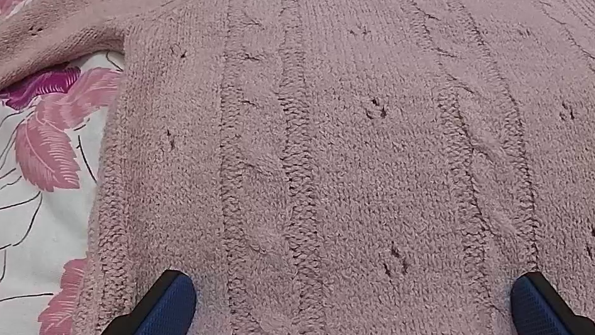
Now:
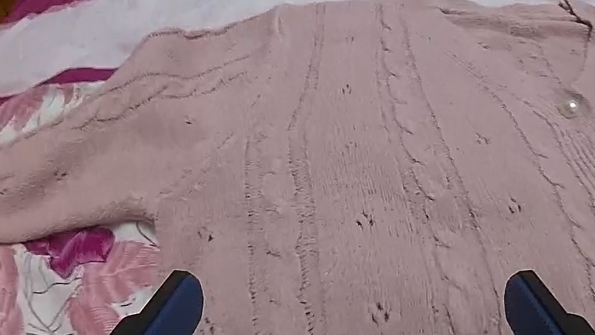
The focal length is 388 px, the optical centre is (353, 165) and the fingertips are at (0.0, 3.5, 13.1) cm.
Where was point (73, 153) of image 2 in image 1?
[51, 8]
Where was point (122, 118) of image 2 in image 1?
out of view
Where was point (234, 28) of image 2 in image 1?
out of view
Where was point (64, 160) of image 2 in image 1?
[42, 14]
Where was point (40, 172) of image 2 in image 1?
[15, 26]
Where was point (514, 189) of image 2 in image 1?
[521, 20]
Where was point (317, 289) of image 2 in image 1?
[299, 86]
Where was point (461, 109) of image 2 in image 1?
out of view
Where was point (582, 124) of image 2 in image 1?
out of view
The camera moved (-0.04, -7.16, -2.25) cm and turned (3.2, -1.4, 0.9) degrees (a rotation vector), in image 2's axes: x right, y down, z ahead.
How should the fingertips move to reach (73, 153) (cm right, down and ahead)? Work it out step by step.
Same point in image 1: (51, 8)
Lens distortion: too large to triangulate
Estimated depth ≈ 19.2 cm
Right of the camera ≈ -17.2 cm
Down from the camera ≈ -0.7 cm
From the fingertips = (right, down, depth) - fingertips = (-17.2, -0.7, 19.2) - (0.0, 3.5, 13.1) = (-17.2, -4.2, 6.1) cm
Is that point where the fingertips would close? no
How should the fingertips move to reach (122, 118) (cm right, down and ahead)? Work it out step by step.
Same point in image 1: out of view, so can't triangulate
Estimated depth ≈ 20.9 cm
Right of the camera ≈ -14.4 cm
Down from the camera ≈ -2.9 cm
From the fingertips = (right, down, depth) - fingertips = (-14.4, -2.9, 20.9) - (0.0, 3.5, 13.1) = (-14.4, -6.4, 7.8) cm
Is that point where the fingertips would close? no
